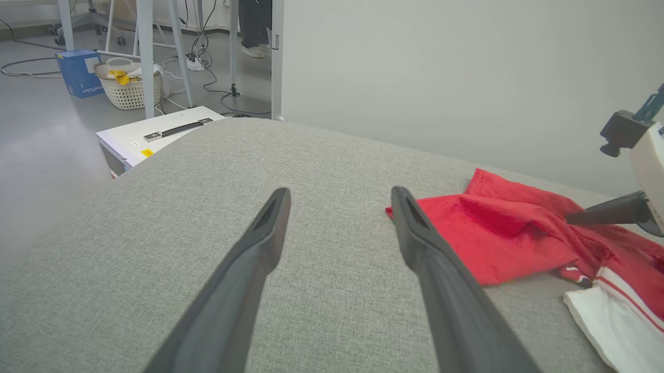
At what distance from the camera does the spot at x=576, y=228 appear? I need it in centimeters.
That's 26.6 centimeters.

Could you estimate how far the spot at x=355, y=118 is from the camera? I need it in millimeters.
637 millimeters, roughly.

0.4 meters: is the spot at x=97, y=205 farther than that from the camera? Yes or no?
No.

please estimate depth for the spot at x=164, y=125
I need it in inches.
I'd estimate 27.3 inches.

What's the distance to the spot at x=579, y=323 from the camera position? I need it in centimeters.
About 19.1 centimeters from the camera.

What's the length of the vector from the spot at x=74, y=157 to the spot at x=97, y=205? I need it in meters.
~0.847 meters

